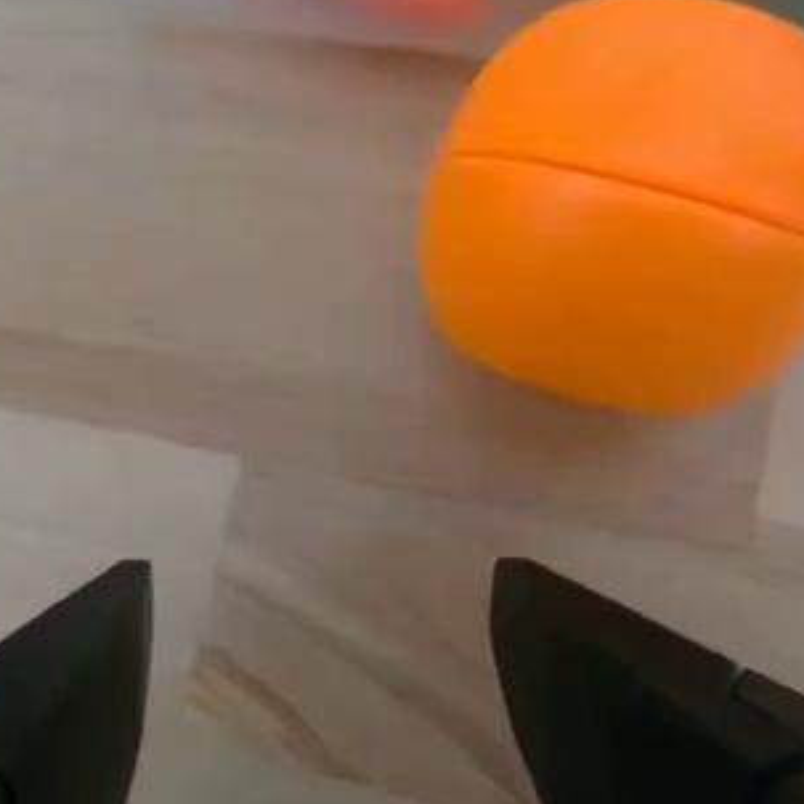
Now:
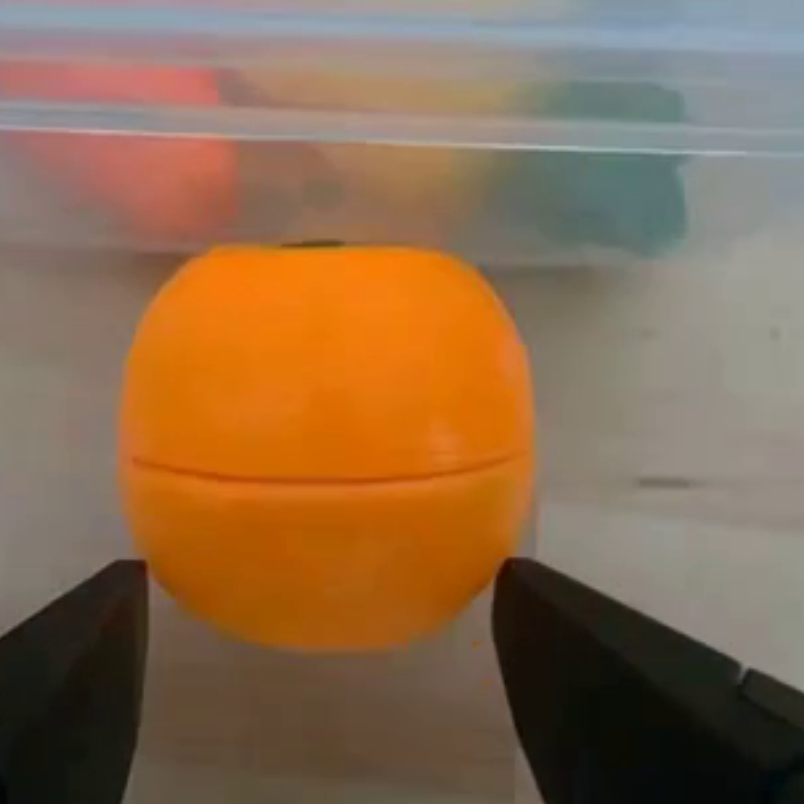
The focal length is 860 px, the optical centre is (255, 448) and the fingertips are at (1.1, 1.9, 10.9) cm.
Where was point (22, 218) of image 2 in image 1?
[307, 8]
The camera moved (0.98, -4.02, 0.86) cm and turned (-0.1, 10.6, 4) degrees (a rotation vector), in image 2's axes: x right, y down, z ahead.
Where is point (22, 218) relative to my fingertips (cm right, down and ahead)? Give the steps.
Same point in image 1: (307, 8)
Lens distortion: small
With the camera's turn undone = (307, 8) rotated by (0.1, -10.6, -4) degrees = (116, 5)
Disparity in y = 5 - 218 = -213 px
Pixels from centre = 5 - 448 = -443 px
Depth = (focal length * move down - pixels from centre * move ahead) / disparity = (860 * (-4.02) - (-443) * 0.86) / (-213) = (-3457.2 - (-380.98)) / (-213) = -3076.22 / (-213) = 14.4 cm
Right of the camera = (x - centre x) * depth / focal length = (22 - 255) * 14.4 / 860 = -3.9 cm
Down from the camera = (y - centre y) * depth / focal length = (218 - 448) * 14.4 / 860 = -3.9 cm
From the fingertips = (right, down, depth) - fingertips = (-3.9, -3.9, 14.4) - (1.1, 1.9, 10.9) = (-5.0, -5.8, 3.5) cm
Between the fingers? no
